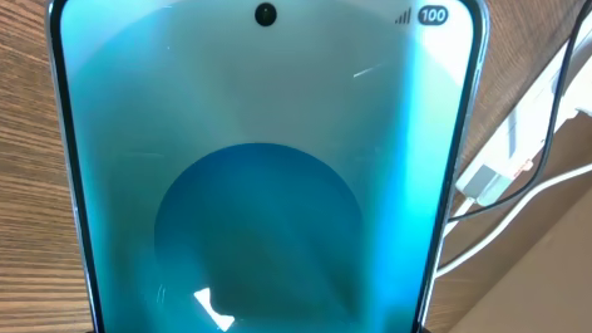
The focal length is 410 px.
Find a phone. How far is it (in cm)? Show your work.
Location: (264, 101)
Edges: (74, 208), (447, 208)
Apparent span = 447 - 74 = 373 px
True span ~ 6.8 cm
Depth = focal length * true span / apparent span = 410 * 6.8 / 373 = 7.5 cm
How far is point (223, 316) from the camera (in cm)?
8.4
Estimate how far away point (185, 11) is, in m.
0.063
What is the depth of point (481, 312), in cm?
71.8
